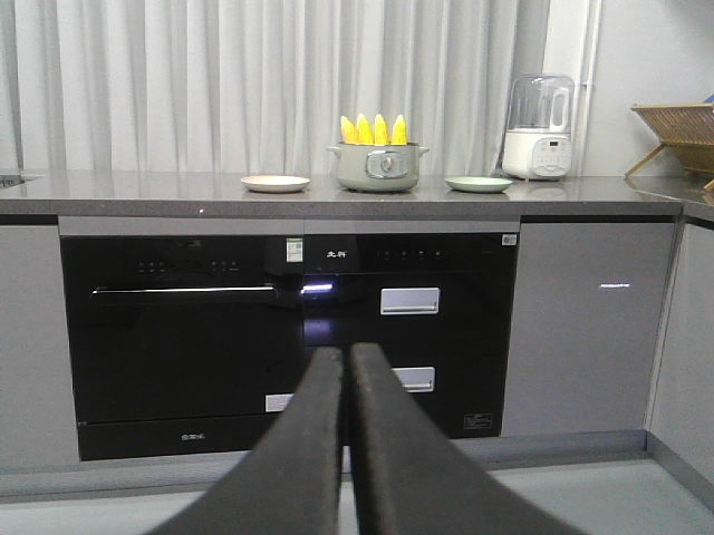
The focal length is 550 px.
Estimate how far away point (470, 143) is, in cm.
206.6
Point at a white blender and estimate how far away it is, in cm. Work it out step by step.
Location: (537, 145)
Edges: (508, 125), (570, 127)
Apparent size = √((570 − 508)² + (127 − 125)²) = 62 px
True size ≈ 21.2 cm
Depth = focal length × true size / apparent size = 550 × 21.2 / 62 = 188.1 cm
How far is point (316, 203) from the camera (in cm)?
140.5
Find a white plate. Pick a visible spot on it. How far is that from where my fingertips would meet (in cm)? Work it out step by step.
Where the fingertips would meet: at (348, 380), depth ≈ 12.0 cm
White plate: at (259, 183), depth ≈ 158.3 cm
Ahead = object depth − fingertip depth = 158.3 − 12.0 = 146.3 cm
Right of the fingertips ≈ -25.3 cm
Down from the fingertips ≈ -20.0 cm
Distance = √(ahead² + right² + down²) = √(146.3² + (-25.3)² + (-20.0)²) = 149.8 cm
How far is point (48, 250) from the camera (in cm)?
133.5
